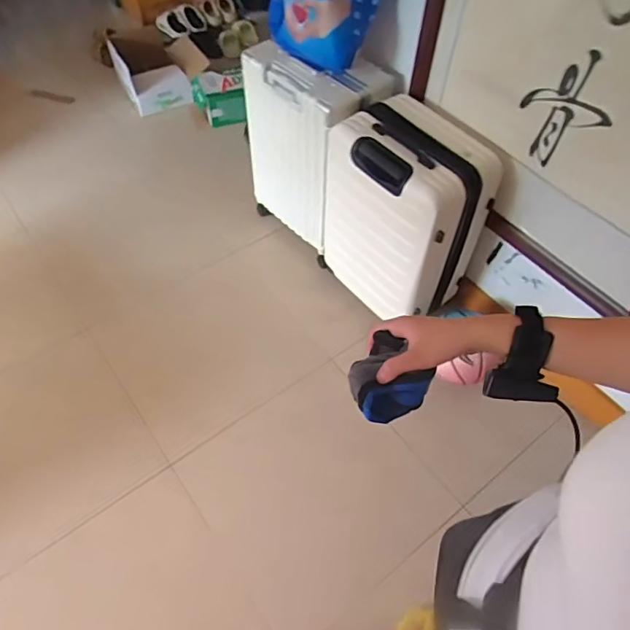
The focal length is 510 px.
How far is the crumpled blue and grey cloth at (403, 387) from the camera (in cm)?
58.4
